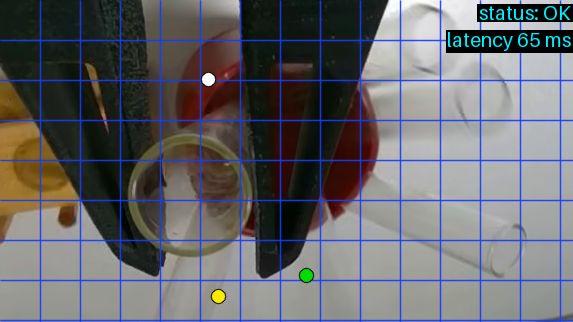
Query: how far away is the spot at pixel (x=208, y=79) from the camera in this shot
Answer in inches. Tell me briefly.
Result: In camera coordinates, the spot at pixel (x=208, y=79) has a depth of 10.1 inches.
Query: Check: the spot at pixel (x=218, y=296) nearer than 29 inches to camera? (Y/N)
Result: Y
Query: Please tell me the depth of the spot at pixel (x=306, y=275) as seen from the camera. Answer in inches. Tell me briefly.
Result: The distance between the lens and the spot at pixel (x=306, y=275) is 15.6 inches.
